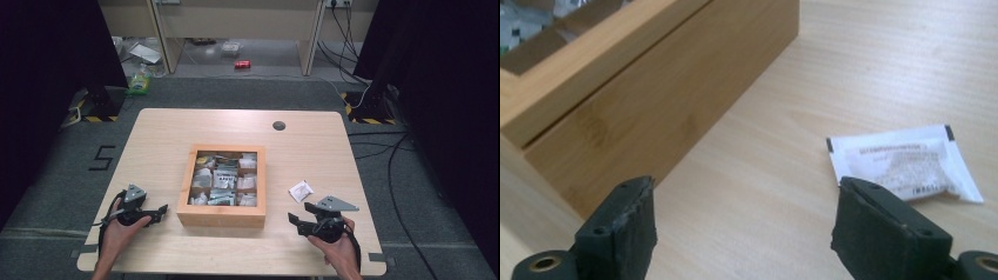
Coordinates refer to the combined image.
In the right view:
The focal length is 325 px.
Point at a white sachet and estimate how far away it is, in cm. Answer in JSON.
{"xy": [903, 163], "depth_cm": 17.1}
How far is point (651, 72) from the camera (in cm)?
16.2
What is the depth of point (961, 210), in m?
0.159
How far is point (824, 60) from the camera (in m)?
0.249
